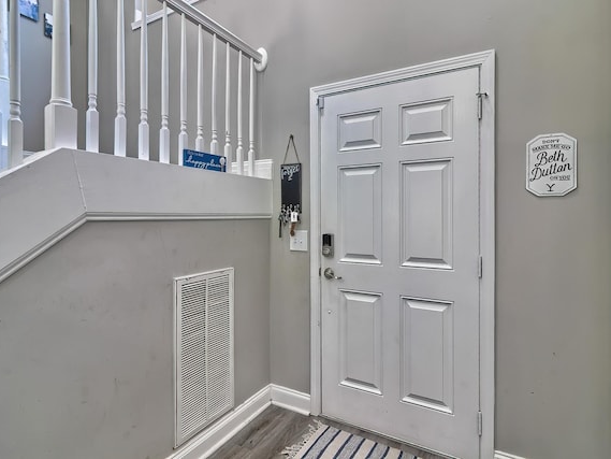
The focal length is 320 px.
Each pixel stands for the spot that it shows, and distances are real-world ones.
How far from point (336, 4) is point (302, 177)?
3.56ft

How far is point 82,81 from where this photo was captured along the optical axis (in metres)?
3.14

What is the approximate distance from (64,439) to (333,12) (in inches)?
98.7

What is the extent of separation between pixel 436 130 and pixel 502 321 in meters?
1.04

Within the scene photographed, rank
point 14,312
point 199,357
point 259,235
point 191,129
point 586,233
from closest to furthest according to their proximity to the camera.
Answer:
point 14,312
point 586,233
point 199,357
point 259,235
point 191,129

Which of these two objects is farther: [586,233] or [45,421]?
[586,233]

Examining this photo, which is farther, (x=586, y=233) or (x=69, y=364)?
(x=586, y=233)

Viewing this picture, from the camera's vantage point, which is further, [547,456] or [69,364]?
[547,456]

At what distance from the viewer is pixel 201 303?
1.73 meters

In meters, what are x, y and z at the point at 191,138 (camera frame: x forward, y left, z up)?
(2.67, 0.94, 0.75)

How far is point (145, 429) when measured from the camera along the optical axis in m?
1.47

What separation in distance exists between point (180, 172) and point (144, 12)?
0.71 meters

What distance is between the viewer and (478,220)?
1.62 metres

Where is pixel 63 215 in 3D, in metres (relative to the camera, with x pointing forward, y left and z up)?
(1.15, 0.86, 0.05)

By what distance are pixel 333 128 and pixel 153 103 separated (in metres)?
1.84

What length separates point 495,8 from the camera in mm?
1581

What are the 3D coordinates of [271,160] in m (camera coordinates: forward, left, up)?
(2.25, 0.24, 0.48)

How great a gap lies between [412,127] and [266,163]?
99 cm

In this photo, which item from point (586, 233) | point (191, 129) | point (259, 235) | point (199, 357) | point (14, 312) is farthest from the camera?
point (191, 129)

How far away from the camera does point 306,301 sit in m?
2.14

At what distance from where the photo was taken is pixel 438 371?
1730mm

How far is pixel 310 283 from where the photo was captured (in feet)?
6.91

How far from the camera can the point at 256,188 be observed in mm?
2119
